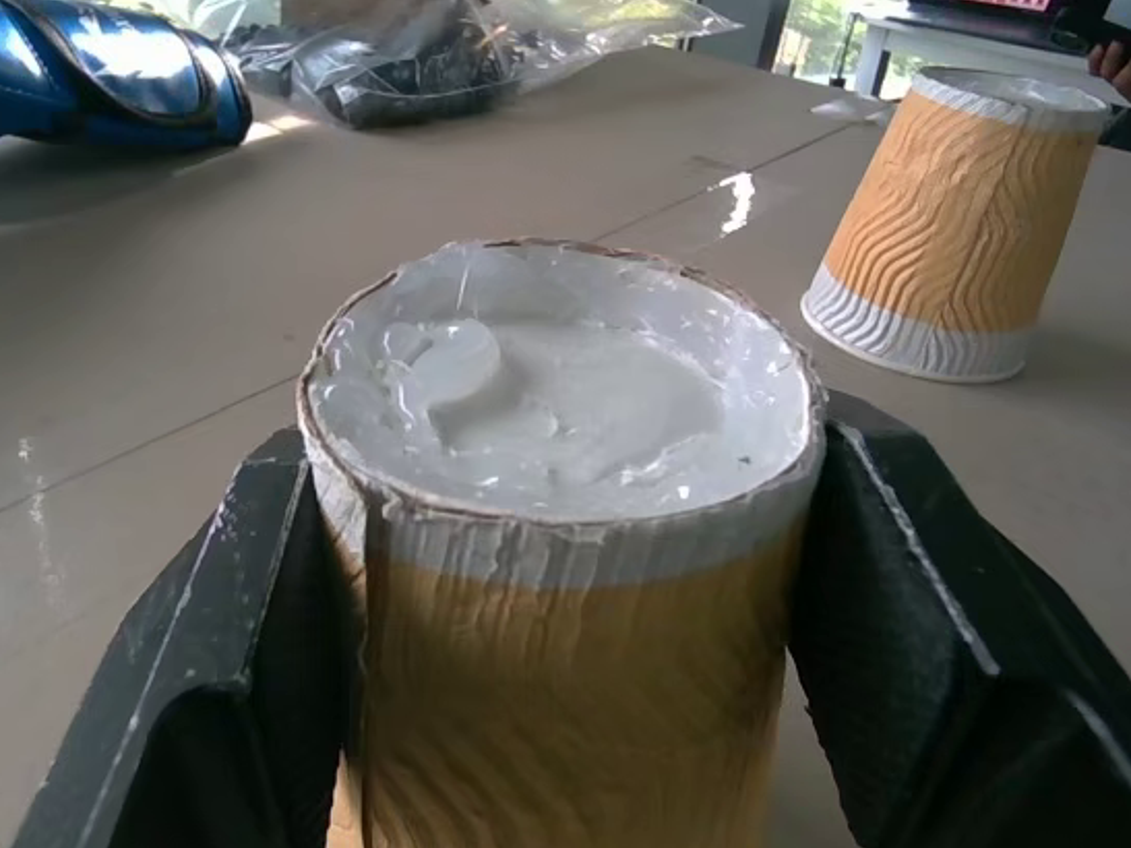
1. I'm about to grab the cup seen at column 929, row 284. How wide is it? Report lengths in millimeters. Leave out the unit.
61
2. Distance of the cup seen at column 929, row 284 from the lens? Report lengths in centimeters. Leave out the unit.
24.7
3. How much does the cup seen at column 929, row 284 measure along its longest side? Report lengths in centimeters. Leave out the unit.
9.2
